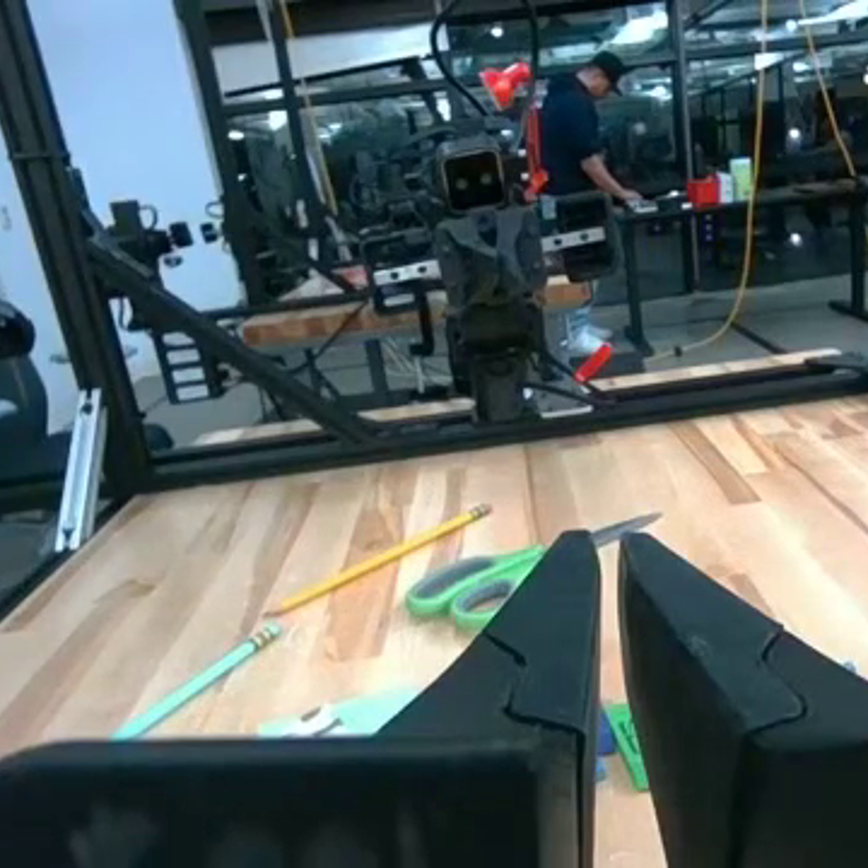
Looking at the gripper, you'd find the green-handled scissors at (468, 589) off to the left in this shot.
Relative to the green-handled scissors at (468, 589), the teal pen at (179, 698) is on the left in the image.
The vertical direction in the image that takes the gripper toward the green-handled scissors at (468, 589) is down.
